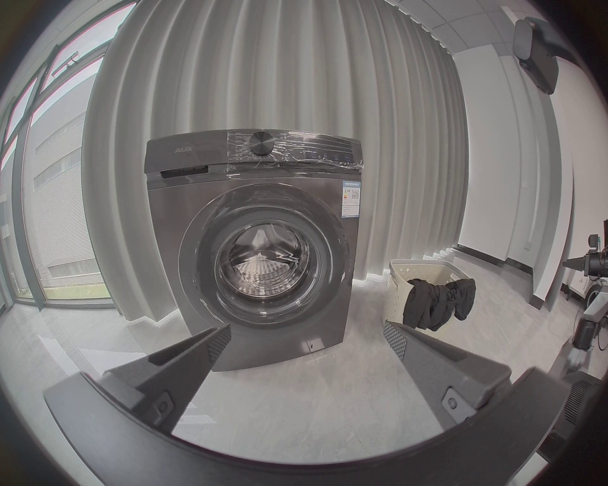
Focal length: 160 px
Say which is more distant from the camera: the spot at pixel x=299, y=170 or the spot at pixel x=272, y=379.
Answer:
the spot at pixel x=272, y=379
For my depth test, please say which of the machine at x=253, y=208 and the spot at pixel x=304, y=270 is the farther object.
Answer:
the spot at pixel x=304, y=270
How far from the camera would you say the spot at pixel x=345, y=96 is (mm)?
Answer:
739 millimeters
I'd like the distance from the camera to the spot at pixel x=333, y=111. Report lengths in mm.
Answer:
793 millimeters
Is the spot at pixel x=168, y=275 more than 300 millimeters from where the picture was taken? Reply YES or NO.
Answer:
YES
